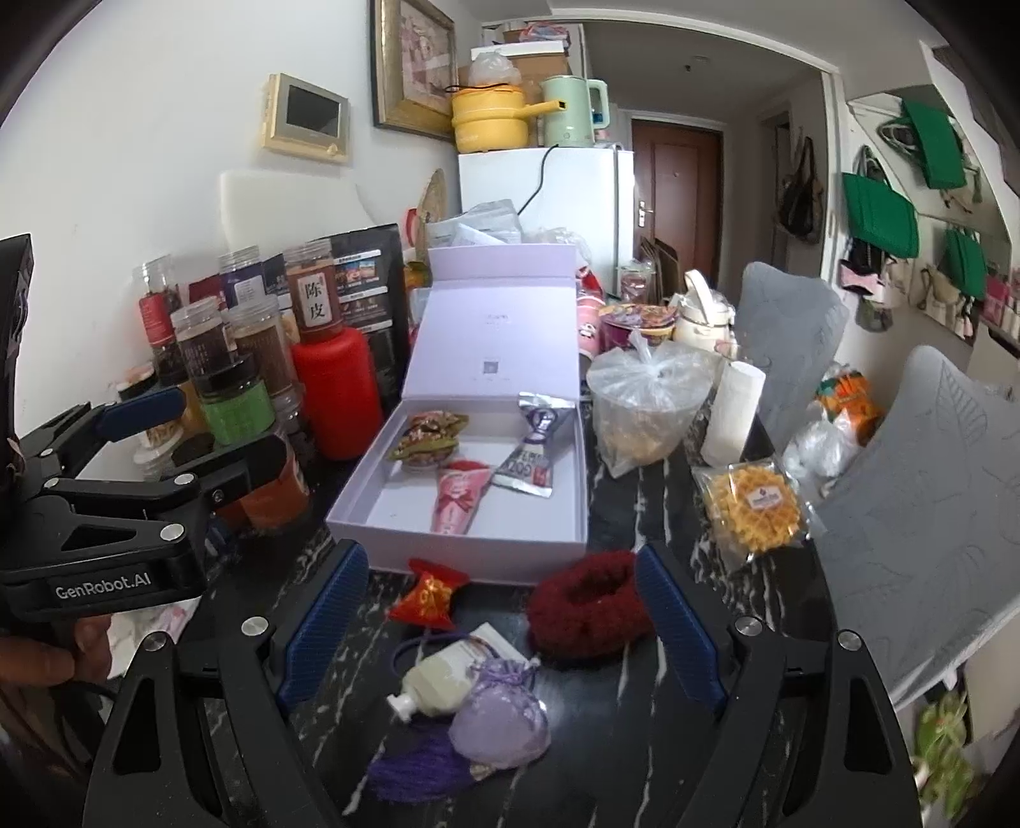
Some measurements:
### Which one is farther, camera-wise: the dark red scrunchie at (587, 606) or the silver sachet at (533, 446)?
The silver sachet

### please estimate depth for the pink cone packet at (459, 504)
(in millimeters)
About 389 millimeters

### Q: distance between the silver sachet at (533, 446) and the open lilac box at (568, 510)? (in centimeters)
About 7.8 centimeters

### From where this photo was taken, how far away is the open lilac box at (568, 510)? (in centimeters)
About 38.9 centimeters

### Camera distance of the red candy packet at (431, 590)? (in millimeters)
About 281 millimeters

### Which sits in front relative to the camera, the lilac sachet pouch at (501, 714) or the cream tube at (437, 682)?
The lilac sachet pouch

